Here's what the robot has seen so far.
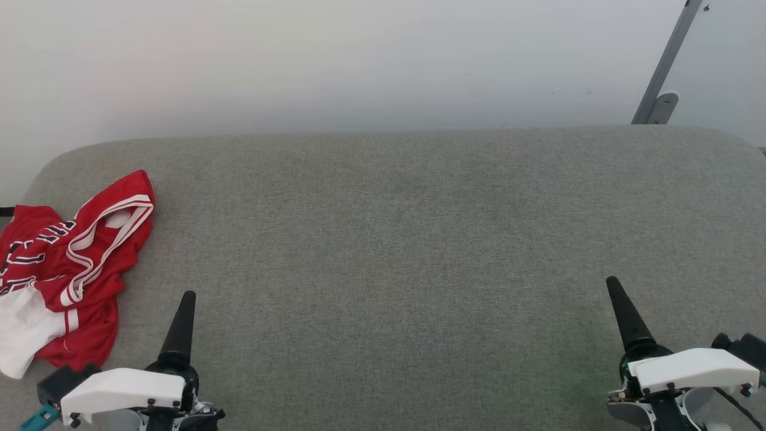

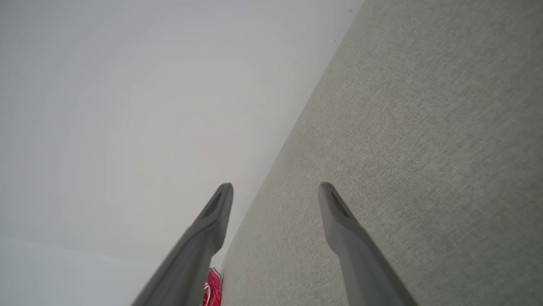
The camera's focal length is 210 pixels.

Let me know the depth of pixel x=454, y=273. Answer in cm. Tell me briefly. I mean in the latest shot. Maybe 12 cm.
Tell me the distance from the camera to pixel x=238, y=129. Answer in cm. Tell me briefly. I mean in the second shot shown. About 63 cm from the camera.
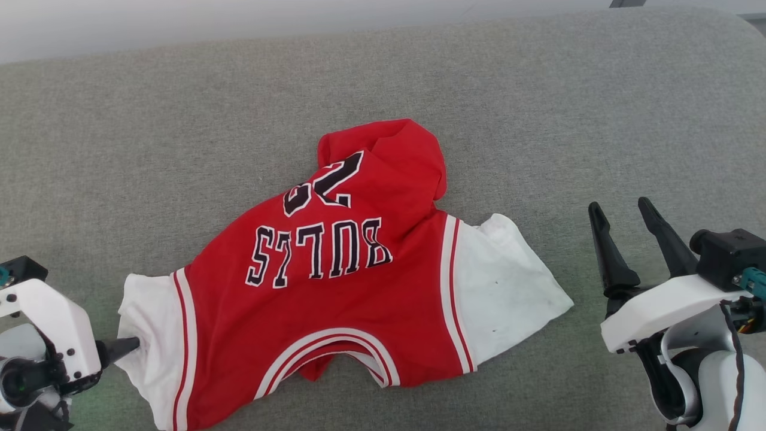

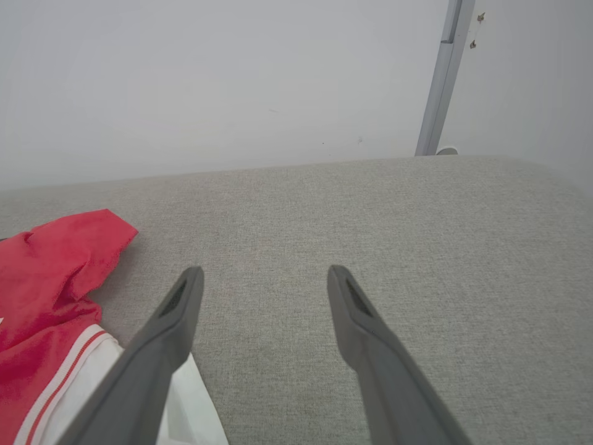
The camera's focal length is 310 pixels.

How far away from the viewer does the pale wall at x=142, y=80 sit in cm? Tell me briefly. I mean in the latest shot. 47 cm, roughly.
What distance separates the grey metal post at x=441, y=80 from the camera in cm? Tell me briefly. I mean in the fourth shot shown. Approximately 57 cm.
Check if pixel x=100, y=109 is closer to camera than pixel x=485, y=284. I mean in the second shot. no
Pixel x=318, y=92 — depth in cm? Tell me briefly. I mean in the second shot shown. Somewhere near 36 cm.
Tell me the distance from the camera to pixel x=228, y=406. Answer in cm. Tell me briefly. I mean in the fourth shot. Somewhere near 19 cm.
